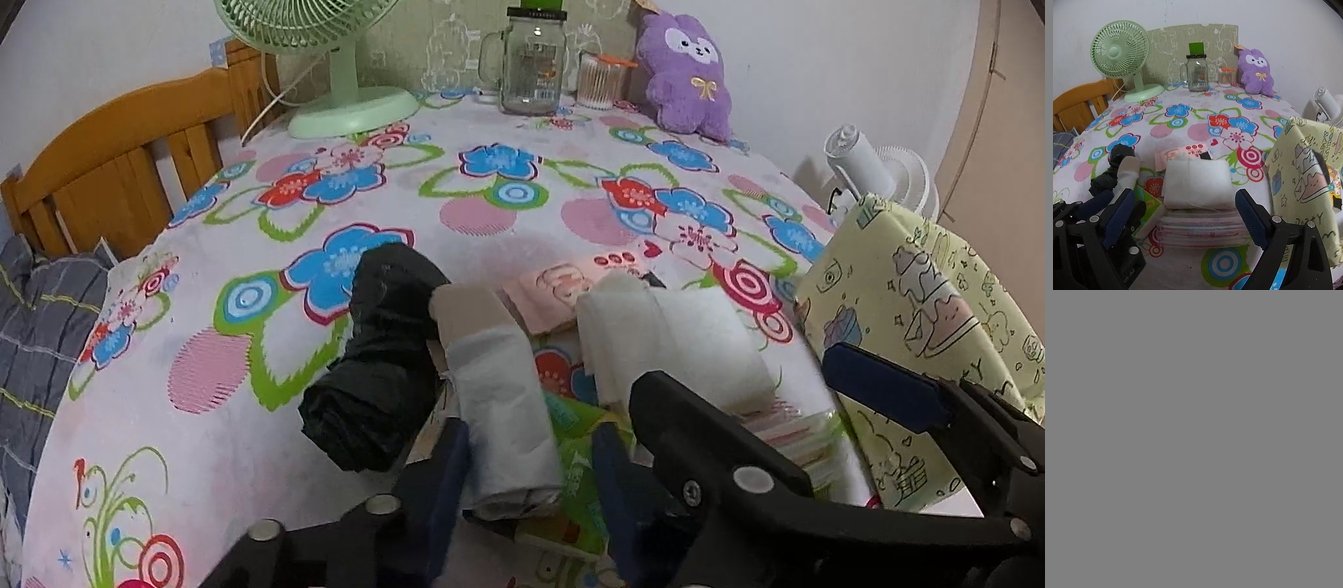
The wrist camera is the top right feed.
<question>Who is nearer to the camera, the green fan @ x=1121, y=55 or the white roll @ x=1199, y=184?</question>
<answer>The white roll.</answer>
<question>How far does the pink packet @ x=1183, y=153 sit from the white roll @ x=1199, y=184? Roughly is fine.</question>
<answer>Around 3 inches.</answer>
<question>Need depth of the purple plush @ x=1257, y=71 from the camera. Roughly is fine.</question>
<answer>Around 17 inches.</answer>
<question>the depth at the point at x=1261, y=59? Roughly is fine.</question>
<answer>Around 17 inches.</answer>
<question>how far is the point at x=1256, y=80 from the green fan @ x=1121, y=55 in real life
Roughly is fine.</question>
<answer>Around 18 inches.</answer>
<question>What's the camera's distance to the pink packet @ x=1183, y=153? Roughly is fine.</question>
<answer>Around 9 inches.</answer>
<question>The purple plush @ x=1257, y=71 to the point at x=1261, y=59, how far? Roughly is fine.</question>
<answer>Around 3 inches.</answer>
